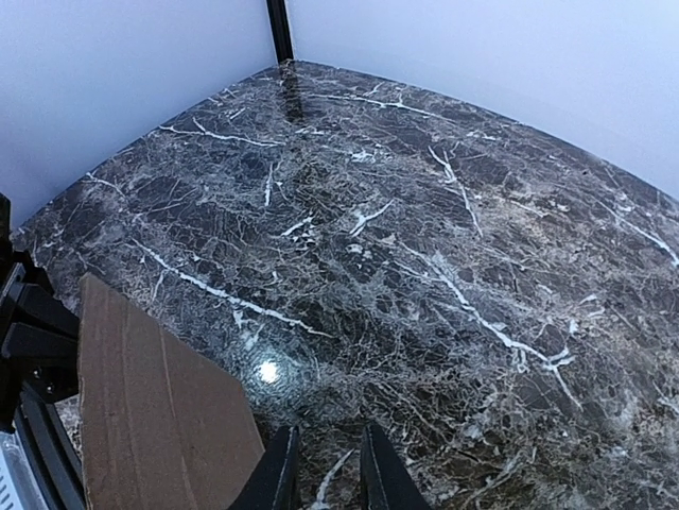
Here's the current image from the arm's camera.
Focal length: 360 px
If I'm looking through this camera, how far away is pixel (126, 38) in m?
Its depth is about 0.505 m.

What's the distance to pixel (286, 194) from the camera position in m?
Roughly 0.425 m from the viewpoint.

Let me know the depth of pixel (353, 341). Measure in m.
0.293 m.

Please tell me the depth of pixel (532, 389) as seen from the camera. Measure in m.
Pixel (532, 389) sits about 0.245 m away.

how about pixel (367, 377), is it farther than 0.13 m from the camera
yes

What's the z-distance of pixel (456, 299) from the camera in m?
Around 0.309 m.

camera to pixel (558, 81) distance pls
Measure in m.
About 0.435 m.

